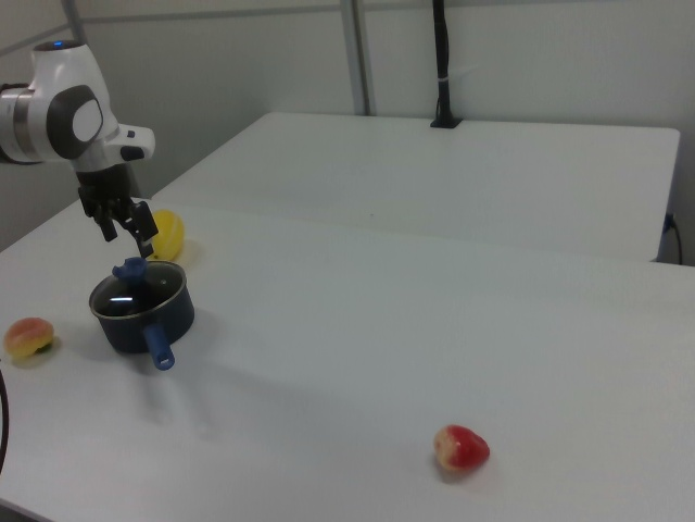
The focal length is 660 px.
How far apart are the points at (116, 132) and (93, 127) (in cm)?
8.7
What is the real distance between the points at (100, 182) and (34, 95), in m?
0.18
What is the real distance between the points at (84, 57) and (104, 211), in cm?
26.5
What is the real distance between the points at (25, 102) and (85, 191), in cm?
20.1
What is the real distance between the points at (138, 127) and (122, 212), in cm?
13.5
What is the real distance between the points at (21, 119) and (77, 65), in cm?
11.1
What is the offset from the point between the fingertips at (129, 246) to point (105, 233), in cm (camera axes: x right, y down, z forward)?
-4.2, -2.2, 0.5
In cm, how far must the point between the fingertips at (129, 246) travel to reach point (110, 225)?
5.1
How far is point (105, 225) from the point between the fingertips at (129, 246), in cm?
5.4
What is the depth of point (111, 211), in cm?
104.1
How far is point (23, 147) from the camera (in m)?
0.85
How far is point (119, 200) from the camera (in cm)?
102.7
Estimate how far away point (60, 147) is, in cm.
84.9
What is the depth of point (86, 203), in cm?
109.4
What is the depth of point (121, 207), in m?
1.03
